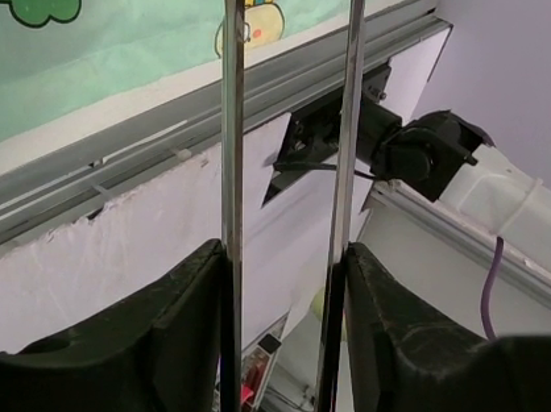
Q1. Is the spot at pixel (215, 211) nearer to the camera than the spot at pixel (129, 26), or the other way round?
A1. the spot at pixel (129, 26)

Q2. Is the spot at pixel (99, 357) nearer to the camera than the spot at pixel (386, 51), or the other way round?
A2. the spot at pixel (99, 357)

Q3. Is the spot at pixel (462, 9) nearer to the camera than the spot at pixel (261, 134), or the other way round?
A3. the spot at pixel (261, 134)

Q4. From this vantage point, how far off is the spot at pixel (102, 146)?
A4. 12.1 inches

